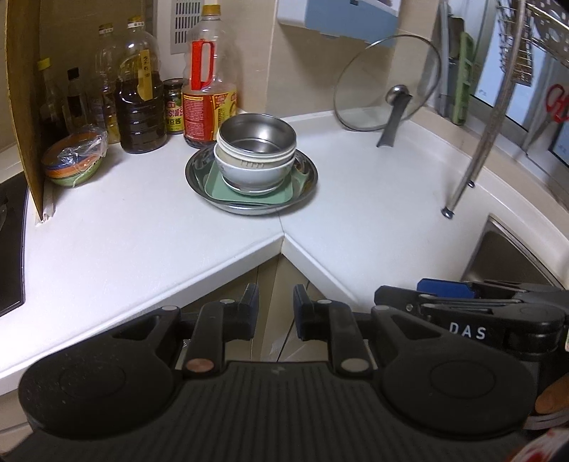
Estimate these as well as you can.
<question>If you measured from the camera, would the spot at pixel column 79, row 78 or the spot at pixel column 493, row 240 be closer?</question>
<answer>spot at pixel column 79, row 78</answer>
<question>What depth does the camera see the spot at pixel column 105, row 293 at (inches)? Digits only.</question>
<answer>10.6</answer>
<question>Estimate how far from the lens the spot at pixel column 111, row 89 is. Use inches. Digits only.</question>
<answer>17.5</answer>
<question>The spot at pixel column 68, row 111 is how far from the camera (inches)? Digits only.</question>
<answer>17.2</answer>
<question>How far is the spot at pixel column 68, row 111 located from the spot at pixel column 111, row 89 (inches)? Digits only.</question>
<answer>5.2</answer>
